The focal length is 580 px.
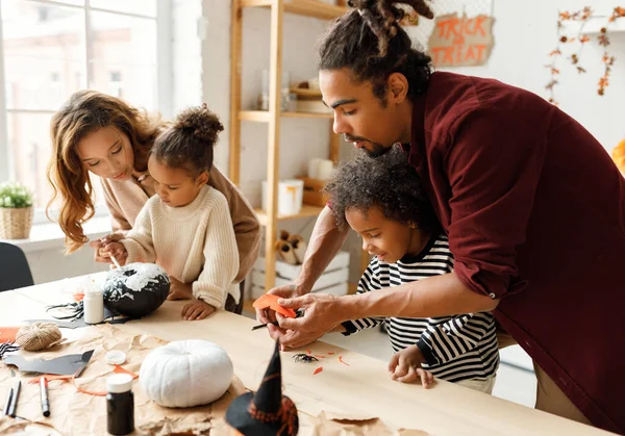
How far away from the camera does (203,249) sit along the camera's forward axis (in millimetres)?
1636

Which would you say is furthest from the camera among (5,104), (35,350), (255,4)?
(255,4)

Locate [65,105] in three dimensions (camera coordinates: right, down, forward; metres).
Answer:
(-0.72, -0.33, 1.70)

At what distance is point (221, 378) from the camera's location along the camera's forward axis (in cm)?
107

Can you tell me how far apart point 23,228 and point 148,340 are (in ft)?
3.98

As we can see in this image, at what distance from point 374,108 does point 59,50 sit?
6.19 feet

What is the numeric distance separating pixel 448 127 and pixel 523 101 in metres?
0.15

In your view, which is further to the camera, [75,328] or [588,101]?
[588,101]

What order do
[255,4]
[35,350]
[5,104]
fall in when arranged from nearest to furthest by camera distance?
[35,350] < [5,104] < [255,4]

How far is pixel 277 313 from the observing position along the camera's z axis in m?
1.29

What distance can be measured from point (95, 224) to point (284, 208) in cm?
95

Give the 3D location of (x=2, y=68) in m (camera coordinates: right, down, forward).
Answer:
(-1.23, -0.60, 2.31)

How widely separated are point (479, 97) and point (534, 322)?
47 cm

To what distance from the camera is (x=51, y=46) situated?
2.47 m

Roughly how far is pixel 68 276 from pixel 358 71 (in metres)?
1.82

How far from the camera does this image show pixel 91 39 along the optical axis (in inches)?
101

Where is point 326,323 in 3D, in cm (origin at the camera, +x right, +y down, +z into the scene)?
(3, 22, 120)

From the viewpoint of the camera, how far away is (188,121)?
1624 millimetres

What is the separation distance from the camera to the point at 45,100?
2.49 m

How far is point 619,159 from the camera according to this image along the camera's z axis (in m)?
2.26

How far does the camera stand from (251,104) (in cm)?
306

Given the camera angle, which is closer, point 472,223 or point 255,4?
point 472,223
